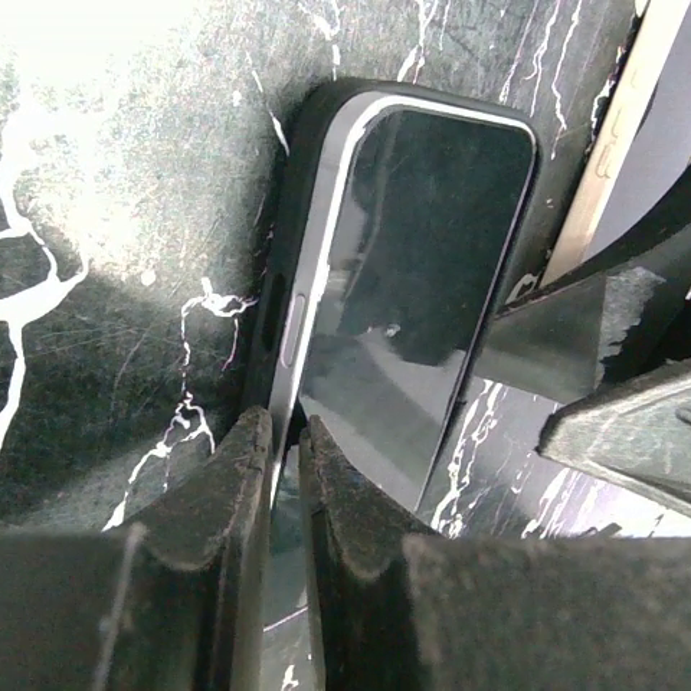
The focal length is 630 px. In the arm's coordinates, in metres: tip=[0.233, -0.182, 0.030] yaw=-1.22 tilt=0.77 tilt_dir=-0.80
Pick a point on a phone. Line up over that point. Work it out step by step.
Phone: pixel (409, 176)
Going straight down, the gripper lands at: (247, 398)
Error right in the picture ≈ 0.035 m
Error up in the picture ≈ 0.053 m
Picture right, in the arm's axes = (cos(yaw), sin(yaw)) = (cos(-1.22), sin(-1.22)) = (0.344, -0.939)
Picture up, in the arm's axes = (-sin(yaw), cos(yaw)) = (0.939, 0.344)
Move = error right * picture right + error up * picture up = 0.035 * (0.344, -0.939) + 0.053 * (0.939, 0.344) = (0.062, -0.015) m
New position = tip + move = (0.233, -0.182) + (0.062, -0.015) = (0.295, -0.197) m
Distance to move = sqrt(0.062^2 + (-0.015)^2) = 0.064 m
Lined up already (within 0.02 m)? 0.064 >= 0.02, so no
